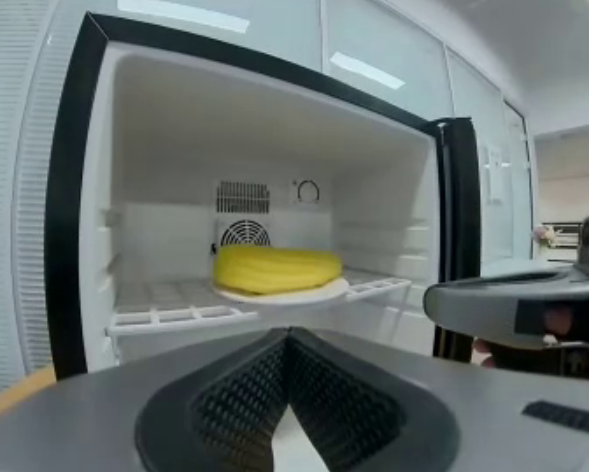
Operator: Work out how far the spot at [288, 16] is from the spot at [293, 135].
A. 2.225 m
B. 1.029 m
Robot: B.
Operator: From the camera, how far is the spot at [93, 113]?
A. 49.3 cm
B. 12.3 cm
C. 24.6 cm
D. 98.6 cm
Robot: B.
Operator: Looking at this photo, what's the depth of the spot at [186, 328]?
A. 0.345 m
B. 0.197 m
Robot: B.
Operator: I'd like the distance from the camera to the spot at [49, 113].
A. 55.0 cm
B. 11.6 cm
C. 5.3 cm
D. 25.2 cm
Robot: A.
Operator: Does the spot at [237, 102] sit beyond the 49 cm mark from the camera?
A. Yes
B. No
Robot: B.
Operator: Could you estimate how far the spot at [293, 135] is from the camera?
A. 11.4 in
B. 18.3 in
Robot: A.
